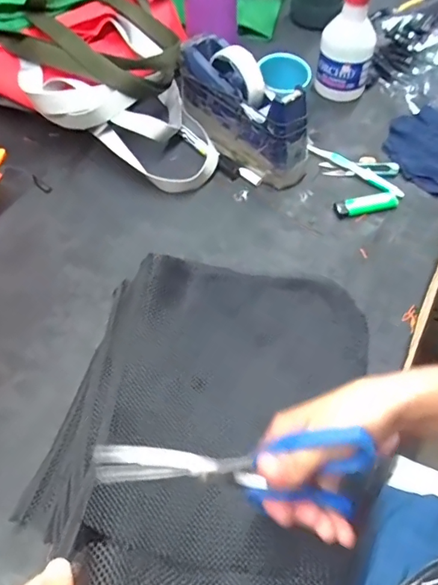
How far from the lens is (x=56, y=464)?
0.41 metres

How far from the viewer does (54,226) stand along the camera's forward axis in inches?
22.47

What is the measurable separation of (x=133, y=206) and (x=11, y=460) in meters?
0.30

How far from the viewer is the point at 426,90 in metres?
0.70

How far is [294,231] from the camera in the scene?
0.57m

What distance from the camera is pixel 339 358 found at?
47.8 centimetres

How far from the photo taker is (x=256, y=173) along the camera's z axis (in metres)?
0.60

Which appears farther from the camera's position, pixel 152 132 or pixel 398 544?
pixel 152 132

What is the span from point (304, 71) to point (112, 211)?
1.062 ft

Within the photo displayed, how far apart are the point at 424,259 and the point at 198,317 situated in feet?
0.90

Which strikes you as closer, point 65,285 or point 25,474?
point 25,474

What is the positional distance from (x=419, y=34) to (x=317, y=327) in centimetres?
52.2

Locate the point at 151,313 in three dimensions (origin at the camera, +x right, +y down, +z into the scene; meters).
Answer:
(-0.068, 0.021, 0.484)

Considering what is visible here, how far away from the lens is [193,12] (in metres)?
0.68

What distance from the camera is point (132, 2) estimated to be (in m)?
0.69

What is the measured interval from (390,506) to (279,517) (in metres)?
0.21

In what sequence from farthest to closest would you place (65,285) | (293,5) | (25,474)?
1. (293,5)
2. (65,285)
3. (25,474)

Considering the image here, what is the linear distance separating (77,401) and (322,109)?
1.830ft

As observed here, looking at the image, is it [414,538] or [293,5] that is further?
[293,5]

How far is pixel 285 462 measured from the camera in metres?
0.28

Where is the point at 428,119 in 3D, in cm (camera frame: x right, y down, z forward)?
(31.4, -25.9, 67.8)

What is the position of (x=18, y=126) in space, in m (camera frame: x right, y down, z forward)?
(-0.291, -0.242, 0.688)

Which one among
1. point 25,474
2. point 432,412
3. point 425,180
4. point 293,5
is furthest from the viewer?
point 293,5
